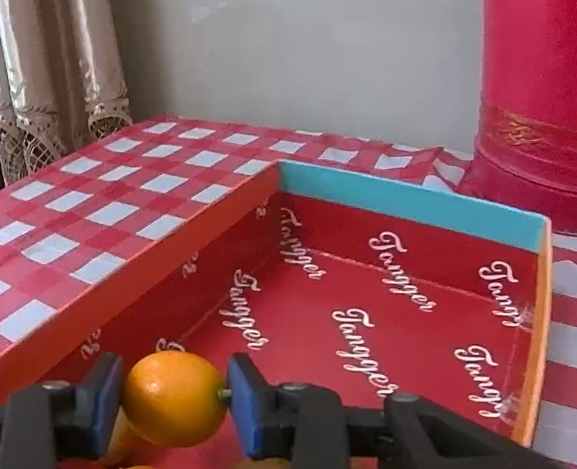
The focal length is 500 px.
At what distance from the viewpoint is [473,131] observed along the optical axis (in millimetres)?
489

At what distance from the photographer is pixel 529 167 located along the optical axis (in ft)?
1.120

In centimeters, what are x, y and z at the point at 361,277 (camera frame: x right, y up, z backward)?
(4.4, -2.5, -29.5)

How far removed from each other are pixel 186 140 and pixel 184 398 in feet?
1.430

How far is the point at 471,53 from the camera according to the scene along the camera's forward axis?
45.8cm

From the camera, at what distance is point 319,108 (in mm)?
563

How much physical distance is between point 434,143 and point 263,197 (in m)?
0.288

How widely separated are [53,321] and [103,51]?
1.689 feet

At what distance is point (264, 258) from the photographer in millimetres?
310

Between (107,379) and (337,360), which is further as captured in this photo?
(337,360)

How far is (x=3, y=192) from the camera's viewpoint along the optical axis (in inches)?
16.65

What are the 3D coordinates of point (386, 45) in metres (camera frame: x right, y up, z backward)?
(0.109, 0.195, -0.495)

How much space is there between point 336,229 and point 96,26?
45.5 centimetres

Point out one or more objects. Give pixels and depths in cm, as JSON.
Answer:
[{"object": "checked tablecloth", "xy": [52, 226], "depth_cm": 35.9}, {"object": "red box", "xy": [410, 205], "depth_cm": 27.9}]

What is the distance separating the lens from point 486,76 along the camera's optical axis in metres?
0.369

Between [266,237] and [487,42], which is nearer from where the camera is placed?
[266,237]

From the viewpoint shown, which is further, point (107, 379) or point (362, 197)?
point (362, 197)

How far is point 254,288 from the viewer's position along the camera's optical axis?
28.8 cm
